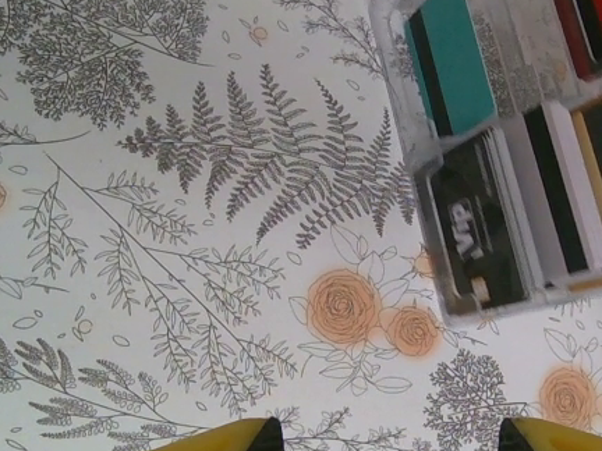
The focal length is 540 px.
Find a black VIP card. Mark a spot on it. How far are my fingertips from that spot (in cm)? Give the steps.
Where the fingertips would meet: at (391, 442), depth ≈ 9.4 cm
Black VIP card: at (474, 222), depth ≈ 28.4 cm
Forward = object depth - fingertip depth = 28.4 - 9.4 = 19.0 cm
Right of the fingertips ≈ 4.7 cm
Down from the fingertips ≈ -4.6 cm
Straight-line distance = sqrt(forward^2 + right^2 + down^2) = sqrt(19.0^2 + 4.7^2 + (-4.6)^2) = 20.1 cm
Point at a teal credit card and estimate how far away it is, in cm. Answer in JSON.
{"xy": [449, 63], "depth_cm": 30.3}
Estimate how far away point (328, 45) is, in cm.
31.8
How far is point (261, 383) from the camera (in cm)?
26.4
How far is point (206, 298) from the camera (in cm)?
26.4
